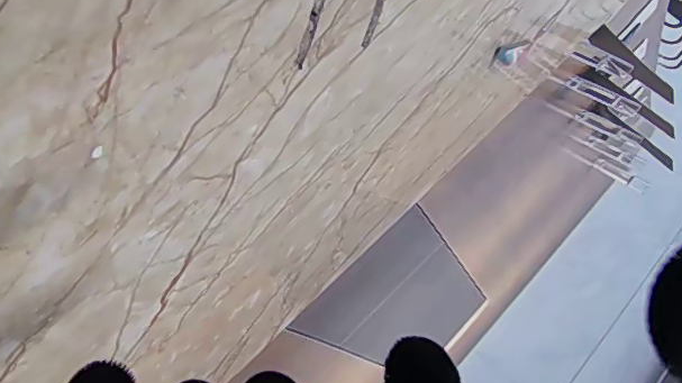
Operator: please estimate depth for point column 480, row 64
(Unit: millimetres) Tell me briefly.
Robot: The distance from the camera to point column 480, row 64 is 510 millimetres.
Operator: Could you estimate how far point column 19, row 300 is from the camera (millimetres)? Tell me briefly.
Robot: From where the picture was taken, point column 19, row 300 is about 228 millimetres away.
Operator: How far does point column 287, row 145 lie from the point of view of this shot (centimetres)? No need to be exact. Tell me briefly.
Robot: Seen from the camera, point column 287, row 145 lies at a depth of 33 centimetres.
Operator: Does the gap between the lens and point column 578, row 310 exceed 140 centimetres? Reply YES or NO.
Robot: NO
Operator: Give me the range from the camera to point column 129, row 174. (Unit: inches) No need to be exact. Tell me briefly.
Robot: From the lens, point column 129, row 174 is about 9 inches away.
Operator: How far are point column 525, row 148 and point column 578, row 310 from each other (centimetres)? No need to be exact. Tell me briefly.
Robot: Straight-line distance, point column 525, row 148 to point column 578, row 310: 21 centimetres.
